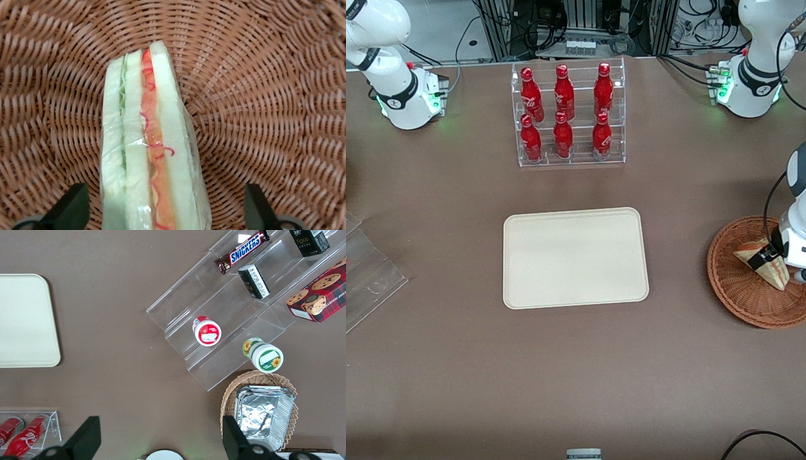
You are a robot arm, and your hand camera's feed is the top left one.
Hand frame: the woven basket at (280,83)'s up/down offset from the tool axis?
Should be 56 millimeters up.
Tell me the along-axis distance from the gripper's tips to the woven basket at (280,83).
Looks like 71 millimeters.
From fingertips to the sandwich at (153,169), what's the distance?
24 millimeters from the fingertips.
quick check: the woven basket at (280,83) left or right of the tool tip
Right.
